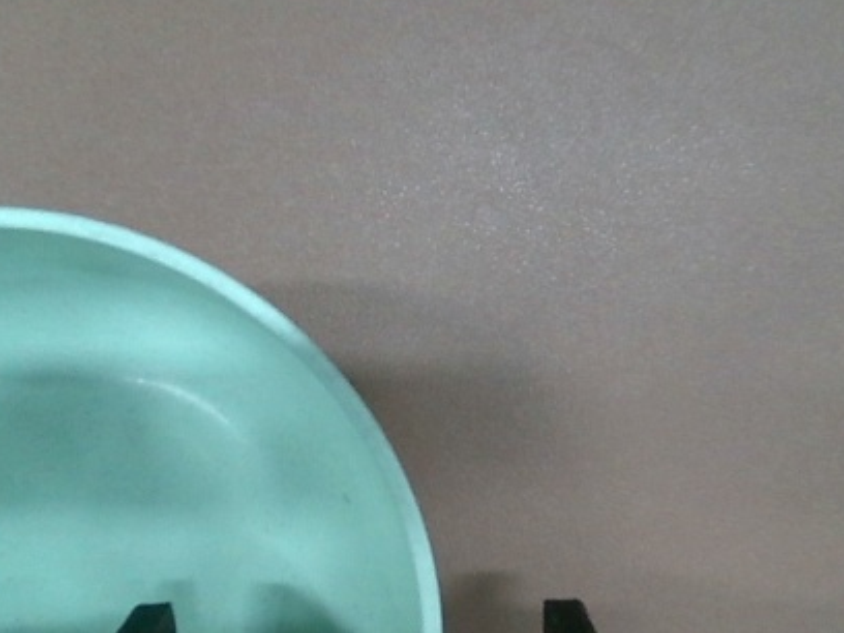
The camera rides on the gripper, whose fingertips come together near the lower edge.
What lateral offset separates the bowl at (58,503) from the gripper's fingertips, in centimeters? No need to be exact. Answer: left: 6
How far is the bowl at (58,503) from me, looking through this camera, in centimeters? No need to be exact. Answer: 16
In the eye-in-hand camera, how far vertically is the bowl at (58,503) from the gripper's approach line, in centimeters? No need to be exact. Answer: up: 3
